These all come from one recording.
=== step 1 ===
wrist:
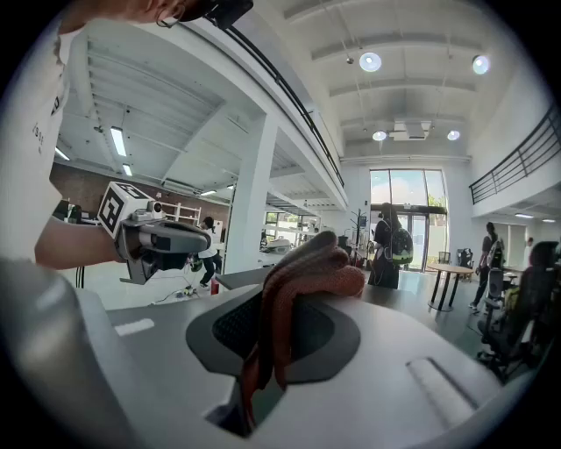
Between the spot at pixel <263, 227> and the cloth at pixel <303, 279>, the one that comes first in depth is the cloth at pixel <303, 279>.
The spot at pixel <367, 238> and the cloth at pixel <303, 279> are 650 centimetres apart.
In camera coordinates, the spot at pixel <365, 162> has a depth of 529 centimetres.
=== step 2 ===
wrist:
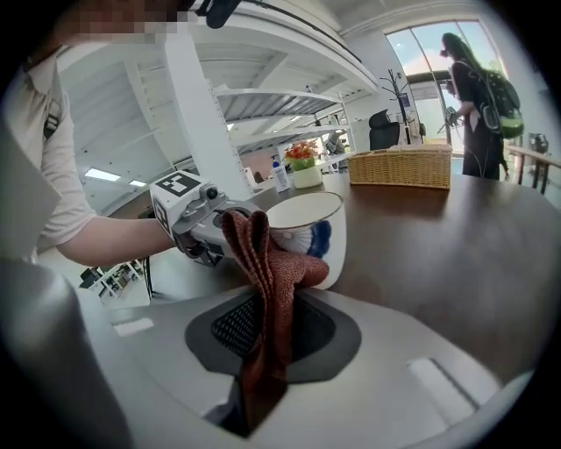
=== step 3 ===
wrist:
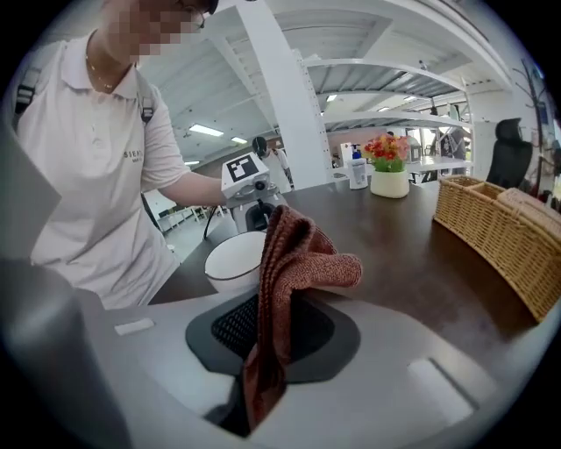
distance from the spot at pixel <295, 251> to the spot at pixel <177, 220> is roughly 571 centimetres
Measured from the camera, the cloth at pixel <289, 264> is 9 centimetres away.
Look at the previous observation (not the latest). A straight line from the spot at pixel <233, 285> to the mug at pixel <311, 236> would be 16 centimetres long.
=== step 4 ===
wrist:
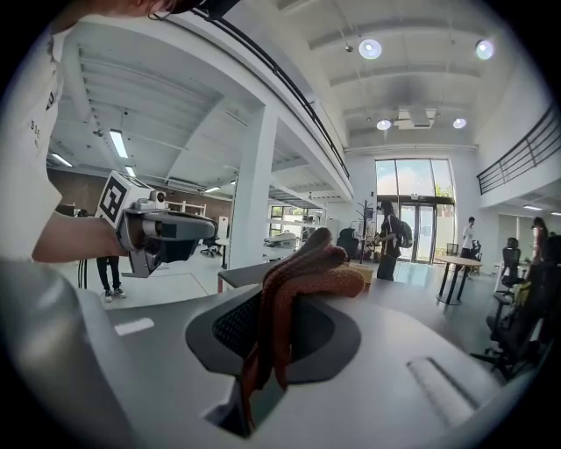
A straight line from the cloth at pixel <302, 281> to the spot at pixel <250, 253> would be 122 centimetres long.
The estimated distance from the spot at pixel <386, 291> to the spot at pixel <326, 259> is 95 centimetres.
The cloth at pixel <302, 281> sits 8 centimetres from the camera.
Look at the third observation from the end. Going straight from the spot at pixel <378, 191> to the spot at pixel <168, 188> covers 46 centimetres.
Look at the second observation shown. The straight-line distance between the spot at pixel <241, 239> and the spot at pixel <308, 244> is 6 centimetres.
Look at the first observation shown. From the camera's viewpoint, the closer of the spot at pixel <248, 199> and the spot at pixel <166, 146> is the spot at pixel <248, 199>.
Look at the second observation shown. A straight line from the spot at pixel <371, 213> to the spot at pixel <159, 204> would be 36 centimetres long.
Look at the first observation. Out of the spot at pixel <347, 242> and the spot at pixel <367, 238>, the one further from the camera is the spot at pixel <367, 238>.
